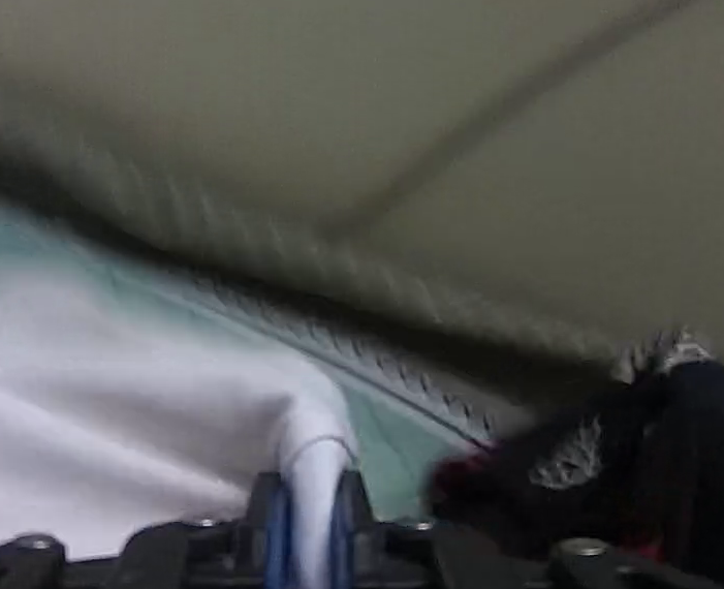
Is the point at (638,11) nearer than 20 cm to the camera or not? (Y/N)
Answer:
N
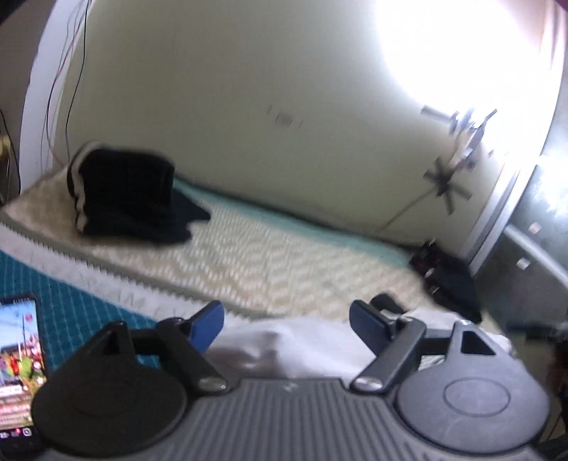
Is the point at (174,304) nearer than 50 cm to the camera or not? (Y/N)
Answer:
Y
